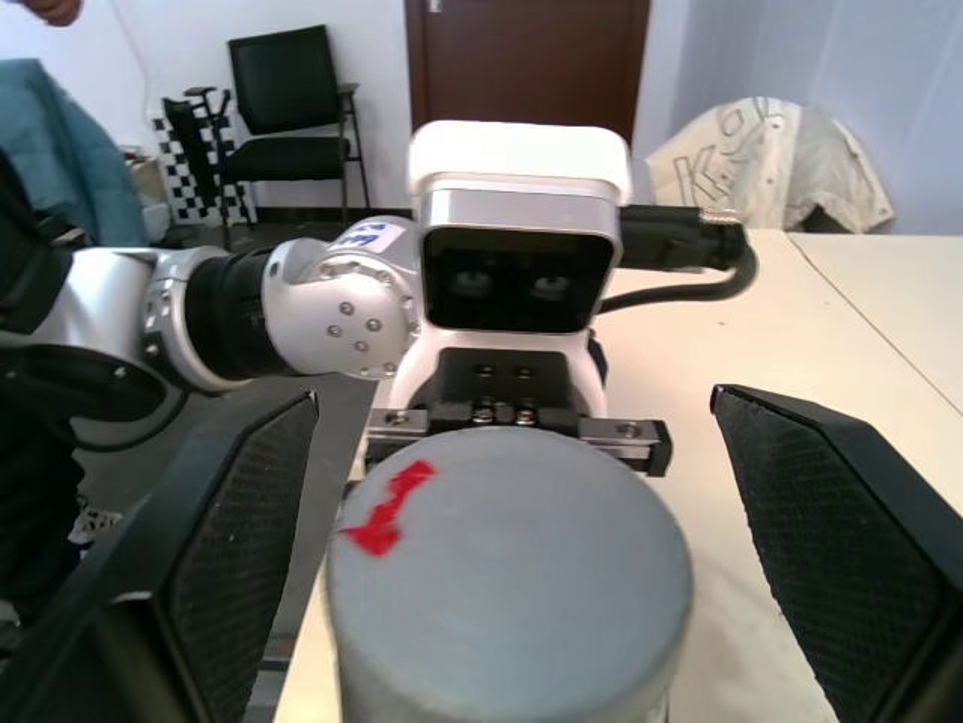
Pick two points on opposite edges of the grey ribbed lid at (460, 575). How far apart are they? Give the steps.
Physical size ≈ 4.6 cm
Endpoints: (327, 575), (691, 575)
Size in the image = 691 − 327 = 364 px
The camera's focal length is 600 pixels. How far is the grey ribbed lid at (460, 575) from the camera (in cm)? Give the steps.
Depth = focal length × physical size / size in the image = 600 × 4.6 / 364 = 7.6 cm
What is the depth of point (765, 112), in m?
1.215
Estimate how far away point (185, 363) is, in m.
0.258
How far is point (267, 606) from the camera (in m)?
0.072
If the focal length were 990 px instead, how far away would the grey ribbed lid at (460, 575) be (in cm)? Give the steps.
Depth = focal length × physical size / size in the image = 990 × 4.6 / 364 = 12.5 cm
